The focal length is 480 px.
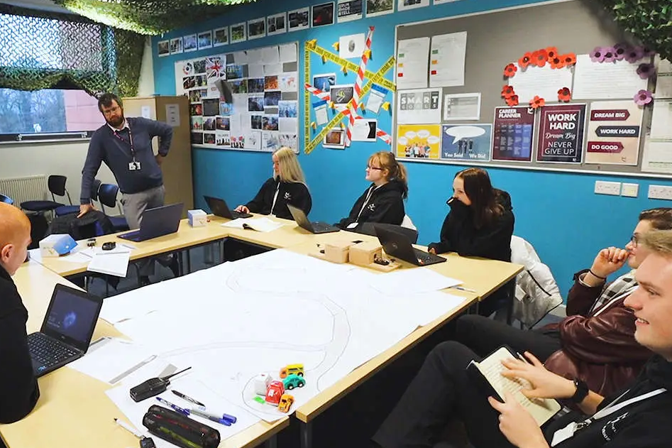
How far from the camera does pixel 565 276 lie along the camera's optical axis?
3470 millimetres

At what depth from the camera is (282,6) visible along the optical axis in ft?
16.0

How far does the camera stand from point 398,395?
247 cm

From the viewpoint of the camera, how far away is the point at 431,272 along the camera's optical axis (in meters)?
2.38

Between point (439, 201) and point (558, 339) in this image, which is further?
point (439, 201)

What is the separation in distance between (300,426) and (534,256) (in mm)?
2084

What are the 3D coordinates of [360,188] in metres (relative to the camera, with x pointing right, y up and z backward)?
(0.23, 0.34, -4.59)

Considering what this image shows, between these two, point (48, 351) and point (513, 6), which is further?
point (513, 6)

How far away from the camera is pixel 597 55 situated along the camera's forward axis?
3.09m

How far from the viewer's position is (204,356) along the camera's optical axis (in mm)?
1535

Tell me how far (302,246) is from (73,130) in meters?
4.97

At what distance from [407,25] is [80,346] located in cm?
343

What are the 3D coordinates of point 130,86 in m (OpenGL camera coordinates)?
(-2.85, 1.90, -6.63)

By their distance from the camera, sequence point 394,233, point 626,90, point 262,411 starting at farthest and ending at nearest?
point 626,90, point 394,233, point 262,411

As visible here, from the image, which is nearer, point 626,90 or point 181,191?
point 626,90

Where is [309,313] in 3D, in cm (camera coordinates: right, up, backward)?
(-11, -35, -188)

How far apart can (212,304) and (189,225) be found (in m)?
1.59

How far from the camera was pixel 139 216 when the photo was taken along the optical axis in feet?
13.1

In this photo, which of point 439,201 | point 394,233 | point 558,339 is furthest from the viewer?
point 439,201

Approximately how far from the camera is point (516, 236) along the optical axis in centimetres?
356

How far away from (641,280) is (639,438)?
1.05 feet

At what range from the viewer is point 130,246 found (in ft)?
9.30

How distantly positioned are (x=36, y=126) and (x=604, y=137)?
630cm
